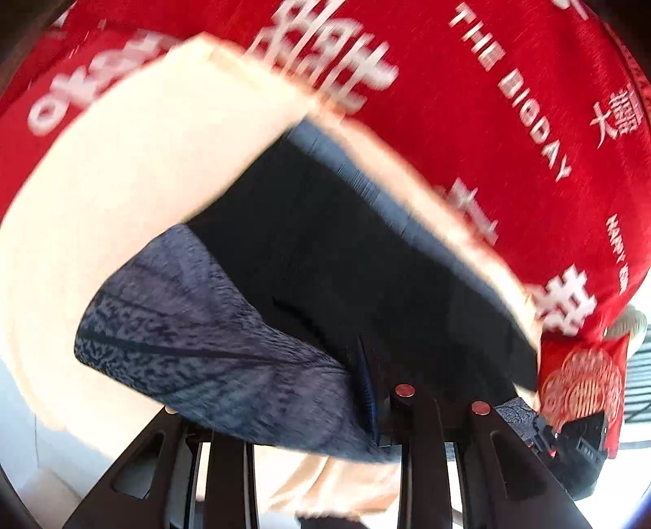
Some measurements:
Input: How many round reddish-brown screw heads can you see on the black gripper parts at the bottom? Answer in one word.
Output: Two
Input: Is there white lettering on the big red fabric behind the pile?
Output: Yes, there is.
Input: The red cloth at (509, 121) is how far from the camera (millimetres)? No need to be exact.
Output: 222
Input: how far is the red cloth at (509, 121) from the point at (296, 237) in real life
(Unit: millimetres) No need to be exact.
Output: 321
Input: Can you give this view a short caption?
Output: Gripper over layered dark and pale cloths
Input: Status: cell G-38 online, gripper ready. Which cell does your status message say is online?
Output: The status message says cell G-38 is online.
